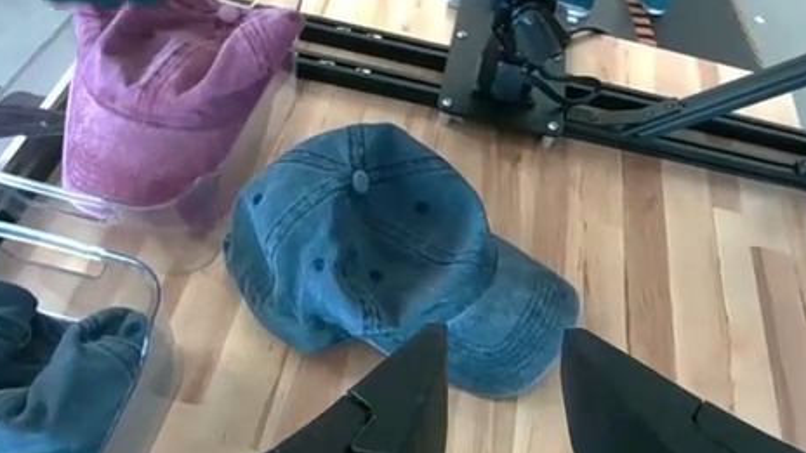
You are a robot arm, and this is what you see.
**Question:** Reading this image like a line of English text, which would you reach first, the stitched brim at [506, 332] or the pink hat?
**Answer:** The pink hat

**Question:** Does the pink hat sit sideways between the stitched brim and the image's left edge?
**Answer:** Yes

